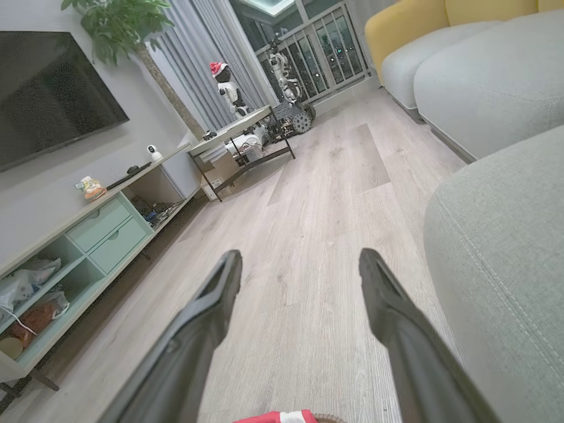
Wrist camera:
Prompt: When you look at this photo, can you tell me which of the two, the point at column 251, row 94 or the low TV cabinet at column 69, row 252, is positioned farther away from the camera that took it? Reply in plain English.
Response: Between the point at column 251, row 94 and the low TV cabinet at column 69, row 252, the object deeper in the scene is the point at column 251, row 94.

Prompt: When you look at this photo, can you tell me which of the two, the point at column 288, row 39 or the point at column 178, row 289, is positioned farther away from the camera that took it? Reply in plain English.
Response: Between the point at column 288, row 39 and the point at column 178, row 289, the object deeper in the scene is the point at column 288, row 39.

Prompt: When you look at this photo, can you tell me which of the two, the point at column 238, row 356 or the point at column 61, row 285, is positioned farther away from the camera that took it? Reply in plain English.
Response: Between the point at column 238, row 356 and the point at column 61, row 285, the object deeper in the scene is the point at column 61, row 285.

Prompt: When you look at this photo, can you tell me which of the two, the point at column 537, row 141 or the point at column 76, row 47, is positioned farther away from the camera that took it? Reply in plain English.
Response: Between the point at column 537, row 141 and the point at column 76, row 47, the object deeper in the scene is the point at column 76, row 47.

